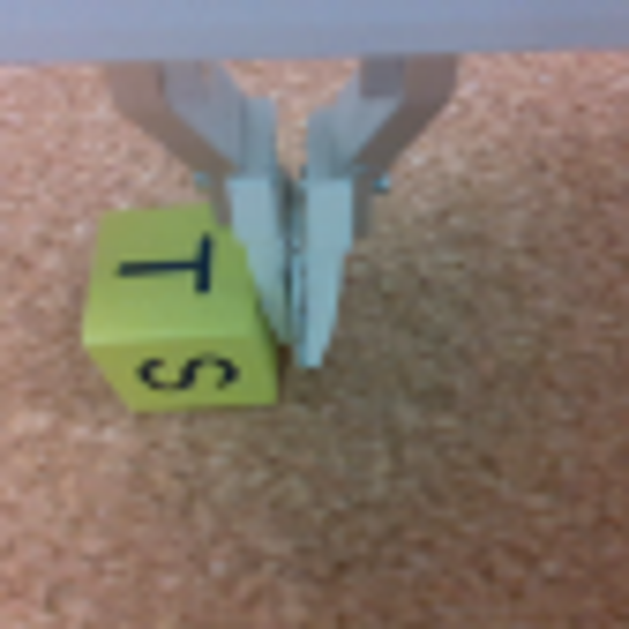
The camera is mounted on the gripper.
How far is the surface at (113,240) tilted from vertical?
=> 86°
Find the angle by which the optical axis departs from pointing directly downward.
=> 31°
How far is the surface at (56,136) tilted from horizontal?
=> 0°
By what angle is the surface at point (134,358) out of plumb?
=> 1°
